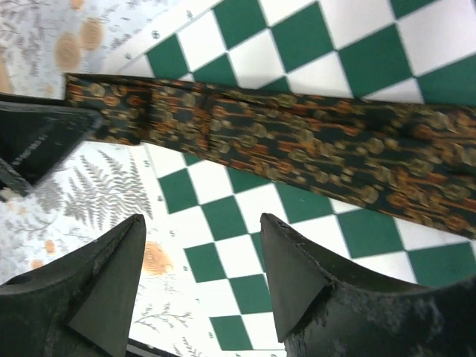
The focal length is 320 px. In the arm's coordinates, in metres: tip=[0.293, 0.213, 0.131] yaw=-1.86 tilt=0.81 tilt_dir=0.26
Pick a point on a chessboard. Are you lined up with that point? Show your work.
Chessboard: at (420, 51)
Where the gripper would land, going straight down: (276, 178)
Offset right in the picture ≈ 0.085 m
Offset up in the picture ≈ 0.086 m
Picture right, in the arm's axes = (cos(yaw), sin(yaw)) = (cos(-1.86), sin(-1.86)) = (-0.285, -0.958)
Picture up, in the arm's axes = (-sin(yaw), cos(yaw)) = (0.958, -0.285)
Move = offset right * picture right + offset up * picture up = 0.085 * (-0.285, -0.958) + 0.086 * (0.958, -0.285) = (0.058, -0.106) m
Goal = tip + move = (0.293, 0.213) + (0.058, -0.106) = (0.351, 0.107) m
Length of the move = sqrt(0.058^2 + (-0.106)^2) = 0.121 m
Lined up (within 0.02 m)? 0.121 >= 0.02, so no
